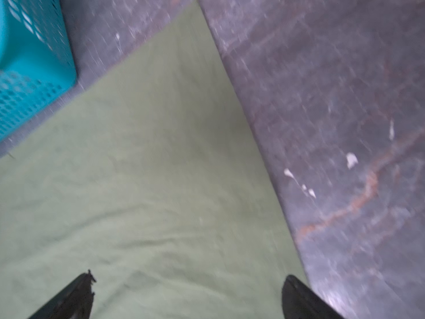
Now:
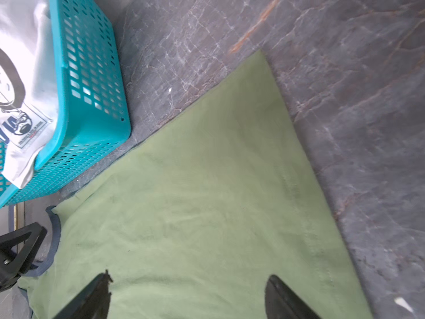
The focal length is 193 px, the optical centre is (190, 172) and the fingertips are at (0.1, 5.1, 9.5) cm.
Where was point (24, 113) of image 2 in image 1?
out of view
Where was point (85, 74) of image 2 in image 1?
[24, 2]
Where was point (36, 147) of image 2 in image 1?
out of view
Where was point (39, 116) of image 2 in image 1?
out of view
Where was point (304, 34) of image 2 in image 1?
out of view
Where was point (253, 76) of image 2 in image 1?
[191, 21]
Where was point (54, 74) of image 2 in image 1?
out of view
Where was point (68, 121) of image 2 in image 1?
[7, 41]
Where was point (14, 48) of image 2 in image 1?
out of view
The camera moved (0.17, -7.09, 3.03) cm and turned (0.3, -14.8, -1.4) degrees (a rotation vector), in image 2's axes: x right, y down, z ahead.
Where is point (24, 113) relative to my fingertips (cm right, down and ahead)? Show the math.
Match in image 1: out of view, so can't triangulate
Estimated depth ≈ 18.0 cm
Right of the camera ≈ -15.4 cm
Down from the camera ≈ -5.2 cm
From the fingertips = (right, down, depth) − fingertips = (-15.4, -5.2, 18.0) − (0.1, 5.1, 9.5) = (-15.5, -10.3, 8.5) cm
Between the fingers? no
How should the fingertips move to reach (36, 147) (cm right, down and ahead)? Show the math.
Match in image 1: out of view, so can't triangulate
Estimated depth ≈ 19.4 cm
Right of the camera ≈ -15.5 cm
Down from the camera ≈ -2.3 cm
From the fingertips = (right, down, depth) − fingertips = (-15.5, -2.3, 19.4) − (0.1, 5.1, 9.5) = (-15.6, -7.4, 9.9) cm
Between the fingers? no
